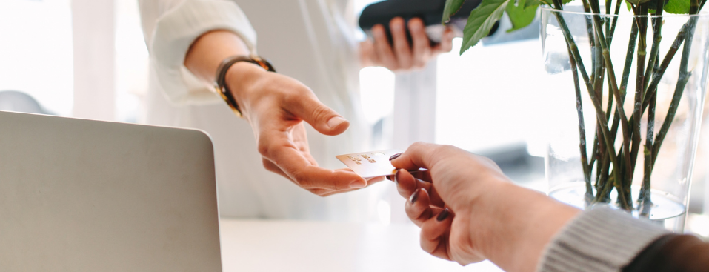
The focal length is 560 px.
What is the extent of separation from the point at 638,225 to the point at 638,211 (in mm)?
158

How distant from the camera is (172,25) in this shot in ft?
2.97

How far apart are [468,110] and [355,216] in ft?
3.35

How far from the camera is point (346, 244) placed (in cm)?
92

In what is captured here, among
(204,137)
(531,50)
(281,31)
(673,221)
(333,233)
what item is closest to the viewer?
(204,137)

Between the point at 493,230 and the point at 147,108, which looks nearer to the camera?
the point at 493,230

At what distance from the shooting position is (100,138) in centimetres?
44

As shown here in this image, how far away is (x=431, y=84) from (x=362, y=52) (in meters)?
0.81

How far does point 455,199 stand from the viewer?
1.64 feet

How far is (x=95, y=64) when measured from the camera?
191 centimetres

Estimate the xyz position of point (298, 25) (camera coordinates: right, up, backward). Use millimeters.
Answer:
(-114, 229, -1165)

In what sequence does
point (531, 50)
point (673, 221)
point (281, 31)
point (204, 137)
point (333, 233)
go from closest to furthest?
point (204, 137) → point (673, 221) → point (333, 233) → point (281, 31) → point (531, 50)

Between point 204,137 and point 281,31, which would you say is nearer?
point 204,137

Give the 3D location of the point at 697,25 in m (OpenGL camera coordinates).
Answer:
(0.29, 0.09, -0.46)

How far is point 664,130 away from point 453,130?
171 cm

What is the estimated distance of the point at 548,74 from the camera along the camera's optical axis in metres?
0.53

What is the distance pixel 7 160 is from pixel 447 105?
1.82 metres

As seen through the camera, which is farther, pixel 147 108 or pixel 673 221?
pixel 147 108

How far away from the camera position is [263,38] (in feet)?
3.94

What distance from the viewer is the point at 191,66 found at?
0.95m

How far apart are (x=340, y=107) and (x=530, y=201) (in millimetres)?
840

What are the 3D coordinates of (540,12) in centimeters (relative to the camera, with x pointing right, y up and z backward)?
(19, 13, -56)

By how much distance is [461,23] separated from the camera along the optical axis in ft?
3.72
